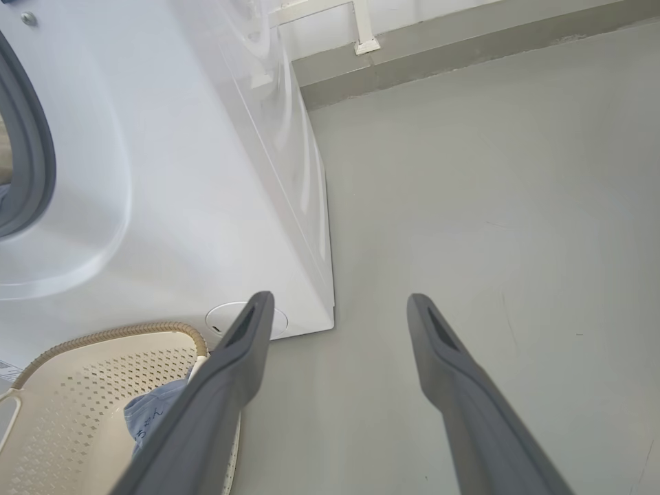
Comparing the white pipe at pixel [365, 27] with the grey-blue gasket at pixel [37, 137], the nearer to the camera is the grey-blue gasket.
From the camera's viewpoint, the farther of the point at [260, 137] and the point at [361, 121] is the point at [361, 121].
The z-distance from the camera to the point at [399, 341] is 45 centimeters.
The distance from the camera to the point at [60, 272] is 37 centimeters.
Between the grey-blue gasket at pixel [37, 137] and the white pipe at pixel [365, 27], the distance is 91 centimeters.
